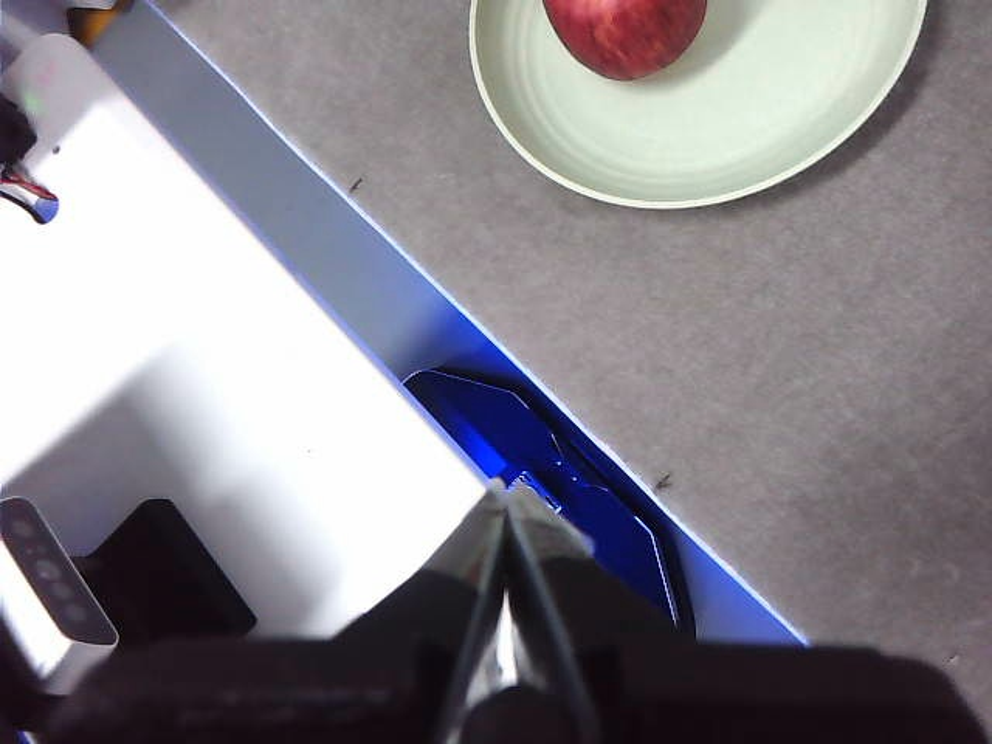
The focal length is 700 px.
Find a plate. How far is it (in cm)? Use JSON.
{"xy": [777, 81], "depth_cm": 31.8}
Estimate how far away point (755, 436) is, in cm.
30.4
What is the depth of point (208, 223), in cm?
39.3
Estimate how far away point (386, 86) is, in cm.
37.7
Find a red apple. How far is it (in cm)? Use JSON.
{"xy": [625, 39], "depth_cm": 29.4}
